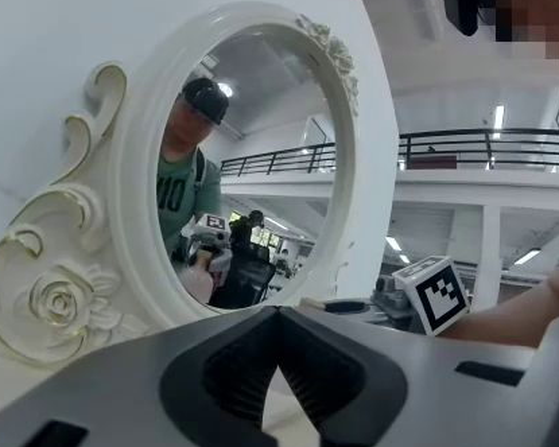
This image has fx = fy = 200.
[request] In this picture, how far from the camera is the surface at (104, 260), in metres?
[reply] 0.161 m
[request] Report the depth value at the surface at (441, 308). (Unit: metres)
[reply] 0.167 m
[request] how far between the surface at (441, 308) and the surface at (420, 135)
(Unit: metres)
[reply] 4.028 m
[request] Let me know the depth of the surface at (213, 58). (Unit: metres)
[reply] 0.217 m
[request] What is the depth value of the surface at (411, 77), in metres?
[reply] 3.398 m
